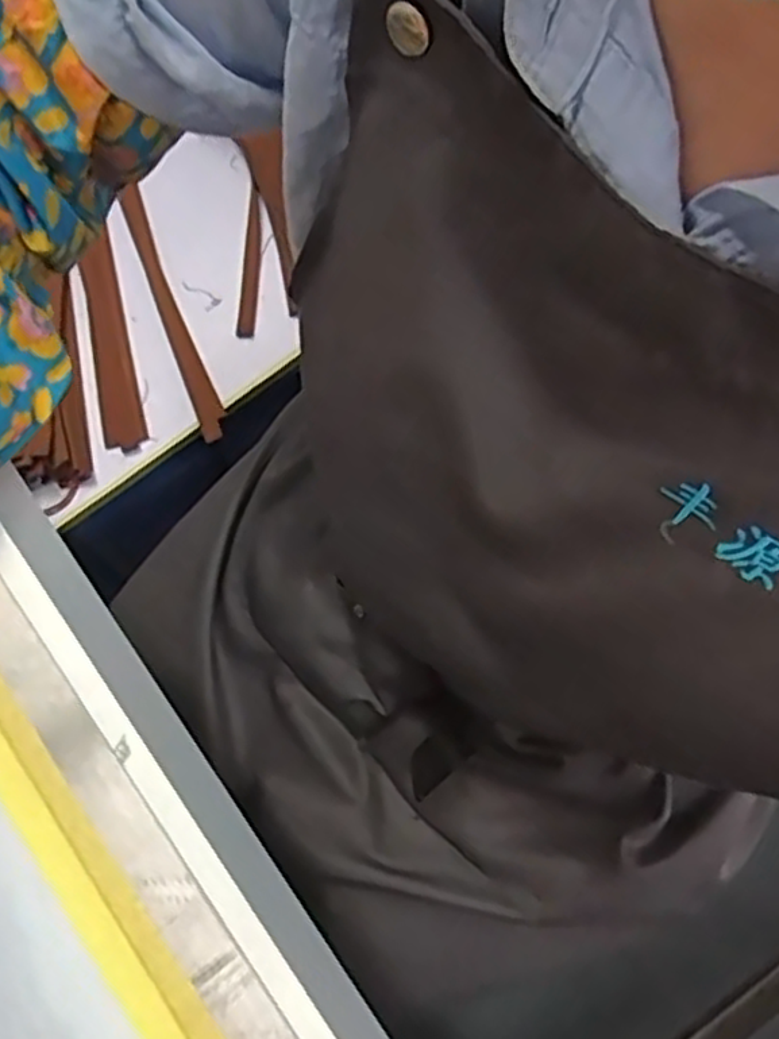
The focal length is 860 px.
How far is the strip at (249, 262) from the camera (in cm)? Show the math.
Endpoints: (256, 188), (242, 339)
Actual size ~ 14.2 cm
Apparent size = sqrt((256 - 242)**2 + (339 - 188)**2) = 152 px
Depth = focal length * actual size / apparent size = 860 * 14.2 / 152 = 80.3 cm
